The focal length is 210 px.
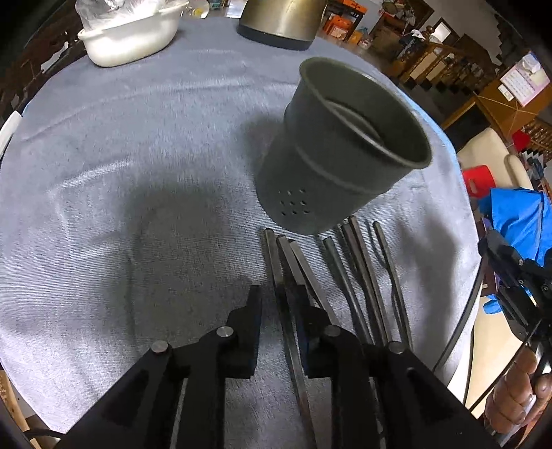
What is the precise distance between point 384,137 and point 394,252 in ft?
0.379

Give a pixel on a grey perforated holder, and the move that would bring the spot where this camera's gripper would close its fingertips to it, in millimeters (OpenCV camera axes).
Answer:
[331,155], offset (24, -69, -48)

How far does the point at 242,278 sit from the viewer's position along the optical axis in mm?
136

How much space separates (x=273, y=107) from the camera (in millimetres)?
201

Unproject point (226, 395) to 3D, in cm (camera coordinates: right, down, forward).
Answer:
(-3.2, 10.4, 10.7)

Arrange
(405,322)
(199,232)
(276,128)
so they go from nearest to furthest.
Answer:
1. (199,232)
2. (405,322)
3. (276,128)

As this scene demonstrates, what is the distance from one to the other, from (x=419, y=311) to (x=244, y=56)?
1.341 feet

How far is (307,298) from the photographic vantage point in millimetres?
104

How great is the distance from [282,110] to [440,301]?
0.289 metres

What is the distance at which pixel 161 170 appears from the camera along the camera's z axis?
5.61 inches

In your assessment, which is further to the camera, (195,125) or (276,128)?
(276,128)

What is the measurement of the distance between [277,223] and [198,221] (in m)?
0.056

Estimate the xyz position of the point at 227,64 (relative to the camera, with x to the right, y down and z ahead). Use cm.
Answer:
(-6.6, -23.5, 21.3)

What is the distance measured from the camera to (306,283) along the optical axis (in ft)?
0.462

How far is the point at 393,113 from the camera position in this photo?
0.099 meters

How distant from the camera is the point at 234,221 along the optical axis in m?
0.147

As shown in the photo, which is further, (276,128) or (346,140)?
(276,128)

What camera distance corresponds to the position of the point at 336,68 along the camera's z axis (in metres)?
0.092
